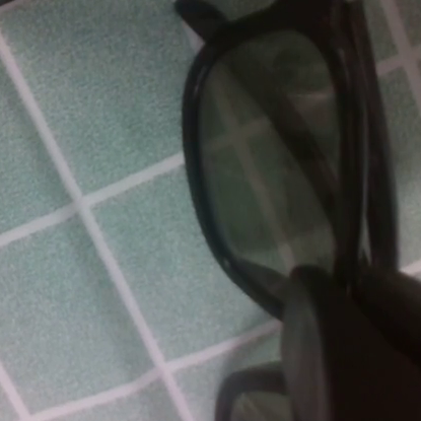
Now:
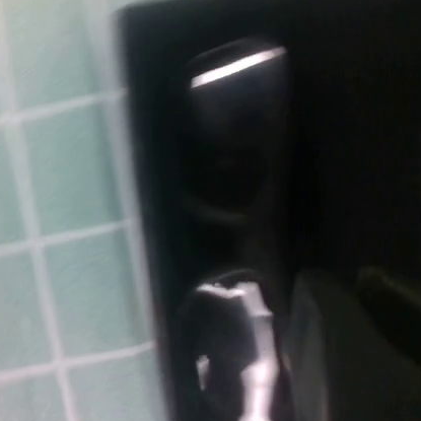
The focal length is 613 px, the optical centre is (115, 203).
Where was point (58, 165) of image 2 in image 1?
out of view
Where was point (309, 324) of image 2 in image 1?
on the gripper
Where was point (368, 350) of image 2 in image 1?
on the gripper
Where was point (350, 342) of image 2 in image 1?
on the gripper
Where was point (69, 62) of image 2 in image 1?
out of view
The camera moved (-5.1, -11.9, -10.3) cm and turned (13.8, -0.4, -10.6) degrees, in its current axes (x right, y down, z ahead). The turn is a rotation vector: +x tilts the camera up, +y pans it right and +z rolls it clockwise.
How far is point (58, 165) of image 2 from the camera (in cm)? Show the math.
Same point in image 1: out of view, so can't triangulate
Depth by eye ≈ 26.4 cm
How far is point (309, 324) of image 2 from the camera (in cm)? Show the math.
Same point in image 1: it moves with the camera, so can't triangulate
Depth by eye ≈ 10.7 cm
